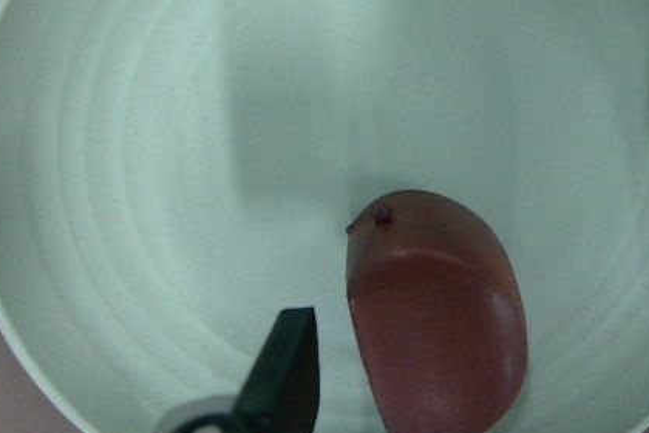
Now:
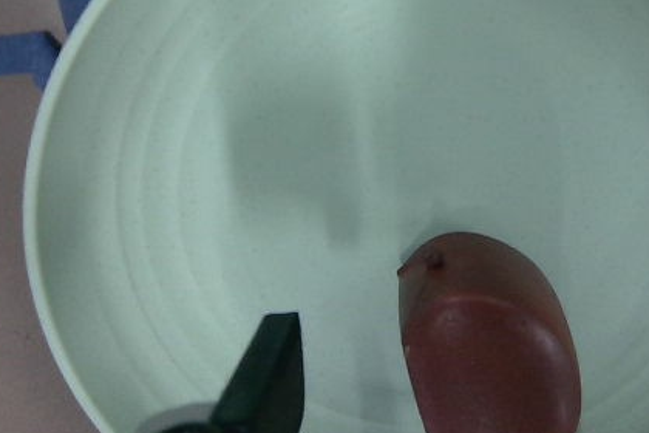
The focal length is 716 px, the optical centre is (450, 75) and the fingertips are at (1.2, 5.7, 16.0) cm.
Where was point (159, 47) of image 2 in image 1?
out of view
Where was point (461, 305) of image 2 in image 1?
[408, 261]
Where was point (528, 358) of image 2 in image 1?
[476, 316]
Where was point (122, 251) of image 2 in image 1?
[64, 205]
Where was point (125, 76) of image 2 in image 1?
[65, 22]
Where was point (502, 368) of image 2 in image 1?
[449, 325]
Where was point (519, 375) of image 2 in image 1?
[466, 332]
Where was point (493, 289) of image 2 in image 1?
[442, 247]
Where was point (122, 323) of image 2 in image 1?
[63, 278]
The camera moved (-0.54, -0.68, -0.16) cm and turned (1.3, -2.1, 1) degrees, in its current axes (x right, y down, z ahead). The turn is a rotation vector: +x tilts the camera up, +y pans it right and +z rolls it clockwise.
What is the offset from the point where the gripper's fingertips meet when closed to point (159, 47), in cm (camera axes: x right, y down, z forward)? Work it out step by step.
Match in image 1: out of view, so can't triangulate
Depth by eye ≈ 16.6 cm
Right of the camera = (x − centre x) × depth / focal length = (159 − 450) × 16.6 / 716 = -6.7 cm
Down from the camera = (y − centre y) × depth / focal length = (47 − 75) × 16.6 / 716 = -0.6 cm
From the fingertips = (right, down, depth) − fingertips = (-6.7, -0.6, 16.6) − (1.2, 5.7, 16.0) = (-7.9, -6.3, 0.6) cm
Would the fingertips close on that exact spot? no
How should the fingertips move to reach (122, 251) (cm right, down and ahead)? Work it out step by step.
Match in image 1: (64, 205)
Lens distortion: small
Without the rotation = (64, 205) rotated by (-1.3, 2.1, -1) degrees = (98, 226)
Shift in y = 226 − 251 = -25 px
Pixels from centre = 226 − 75 = 151 px
Depth = (focal length × move down − pixels from centre × move ahead) / shift = (716 × (-0.68) − 151 × (-0.16)) / (-25) = (-486.88 − (-24.16)) / (-25) = -462.72 / (-25) = 18.5 cm
Right of the camera = (x − centre x) × depth / focal length = (122 − 450) × 18.5 / 716 = -8.5 cm
Down from the camera = (y − centre y) × depth / focal length = (251 − 75) × 18.5 / 716 = 4.5 cm
From the fingertips = (right, down, depth) − fingertips = (-8.5, 4.5, 18.5) − (1.2, 5.7, 16.0) = (-9.7, -1.2, 2.5) cm
Would the fingertips close on that exact spot? no
